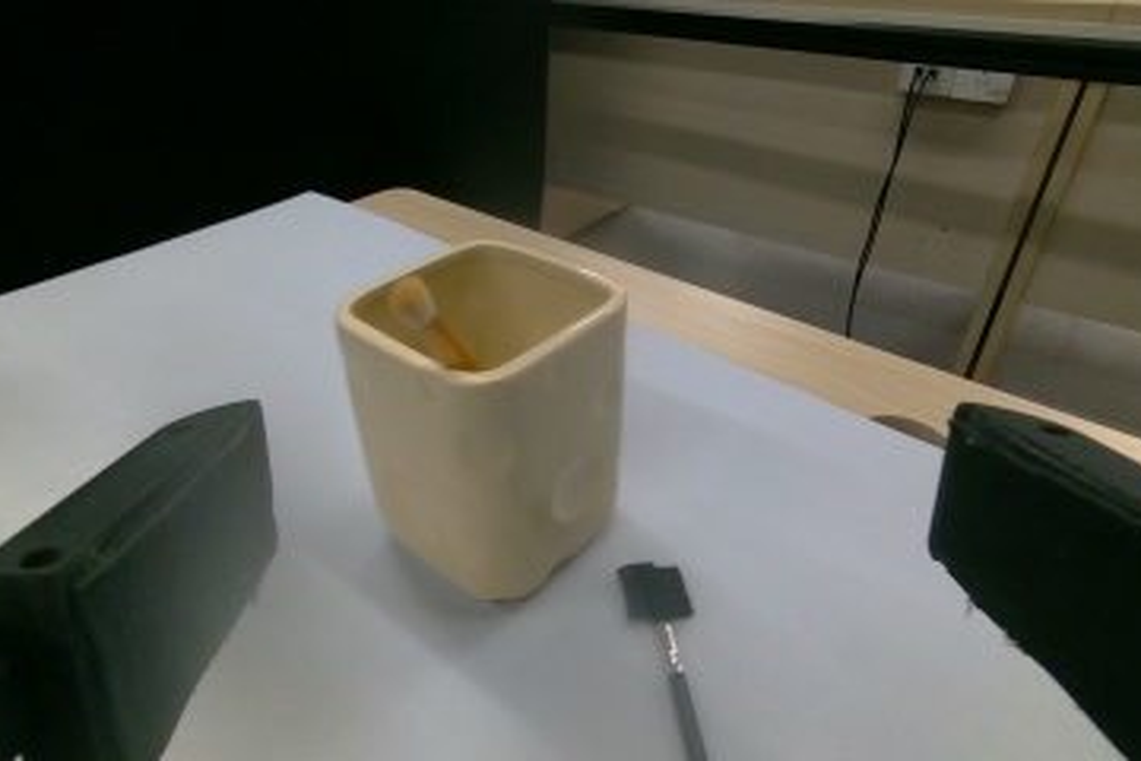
the cream square cup physical width (cm): 9.7
measured depth of the brush at x=410, y=293 (cm): 17.9
the cream square cup span (cm): 13.8
the cream square cup at x=489, y=439–the brush at x=410, y=293 distance (cm): 5.7
the cream square cup range from camera (cm): 21.4
